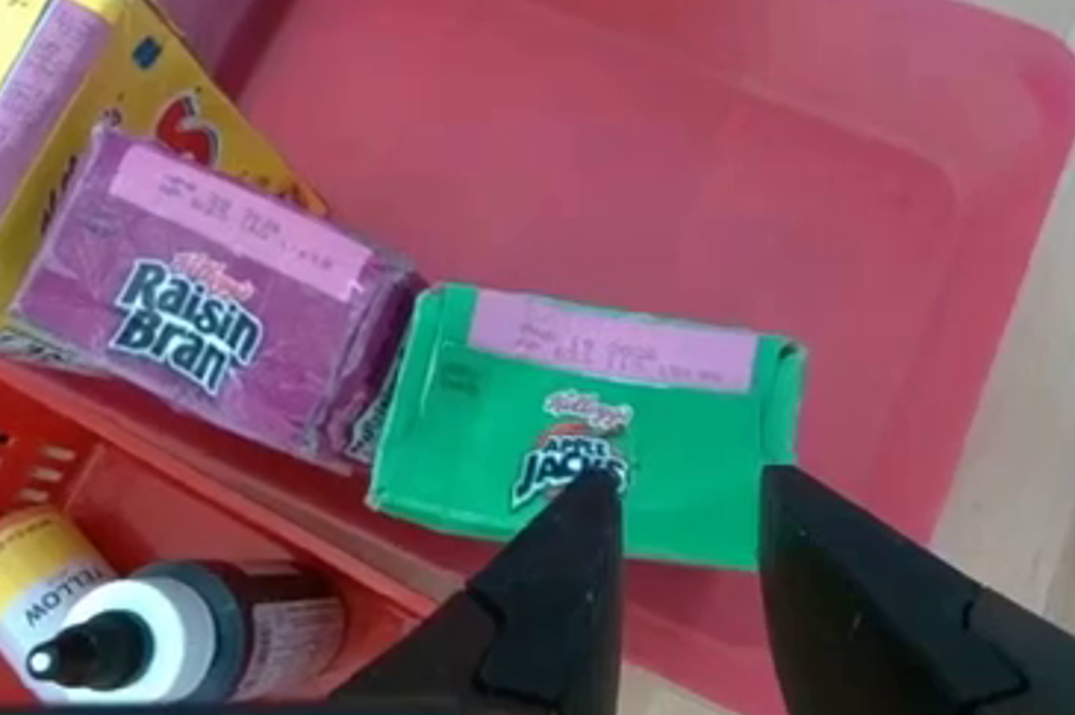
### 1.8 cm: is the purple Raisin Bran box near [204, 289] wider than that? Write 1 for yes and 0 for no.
1

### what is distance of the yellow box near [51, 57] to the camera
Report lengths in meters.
0.185 m

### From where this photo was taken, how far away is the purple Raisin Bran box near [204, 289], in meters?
0.179 m

